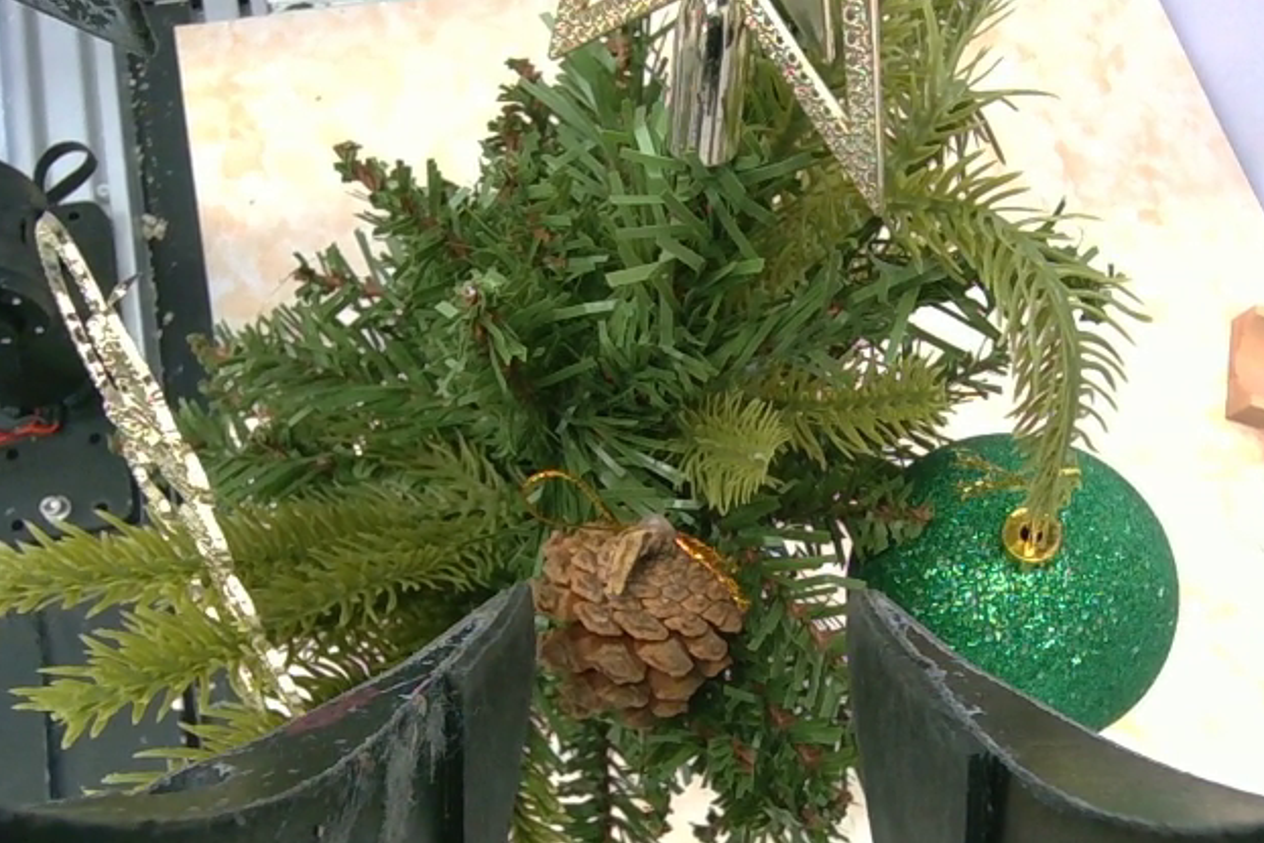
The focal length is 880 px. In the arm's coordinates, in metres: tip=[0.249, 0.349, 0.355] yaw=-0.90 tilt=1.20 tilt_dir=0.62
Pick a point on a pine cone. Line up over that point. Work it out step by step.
Pine cone: at (639, 604)
Going straight down, the gripper lands at: (686, 614)
Error right in the image: about -0.008 m
Error up in the image: about 0.001 m
Image right, in the arm's axes = (cos(yaw), sin(yaw)) = (cos(-0.90), sin(-0.90)) = (0.622, -0.783)
Image up, in the arm's axes = (-sin(yaw), cos(yaw)) = (0.783, 0.622)
Move = error right * image right + error up * image up = -0.008 * (0.622, -0.783) + 0.001 * (0.783, 0.622) = (-0.004, 0.007) m
Goal = tip + move = (0.249, 0.349) + (-0.004, 0.007) = (0.245, 0.356) m
Length of the move = sqrt((-0.004)^2 + 0.007^2) = 0.008 m
Lined up before moving (within 0.02 m)? 0.008 < 0.02, so yes
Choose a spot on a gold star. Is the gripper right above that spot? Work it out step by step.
Gold star: at (848, 120)
Going straight down, the gripper lands at: (686, 614)
Error right in the image: about 0.012 m
Error up in the image: about 0.053 m
Image right, in the arm's axes = (cos(yaw), sin(yaw)) = (cos(-0.90), sin(-0.90)) = (0.622, -0.783)
Image up, in the arm's axes = (-sin(yaw), cos(yaw)) = (0.783, 0.622)
Move = error right * image right + error up * image up = 0.012 * (0.622, -0.783) + 0.053 * (0.783, 0.622) = (0.049, 0.024) m
Goal = tip + move = (0.249, 0.349) + (0.049, 0.024) = (0.298, 0.373) m
Length of the move = sqrt(0.049^2 + 0.024^2) = 0.055 m
Lined up (within 0.02 m)? 0.055 >= 0.02, so no
